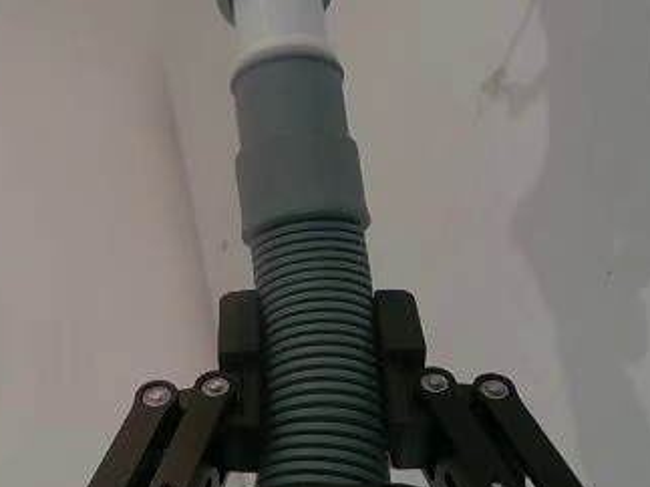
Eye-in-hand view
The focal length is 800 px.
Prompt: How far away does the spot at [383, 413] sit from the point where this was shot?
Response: 16.2 centimetres.

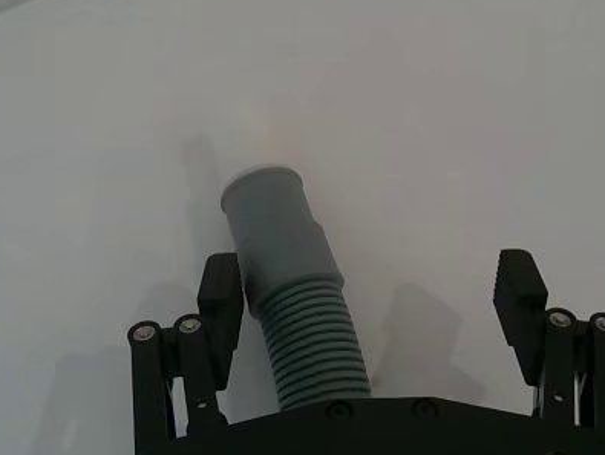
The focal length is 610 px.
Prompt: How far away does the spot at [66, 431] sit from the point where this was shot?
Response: 16.7 centimetres.

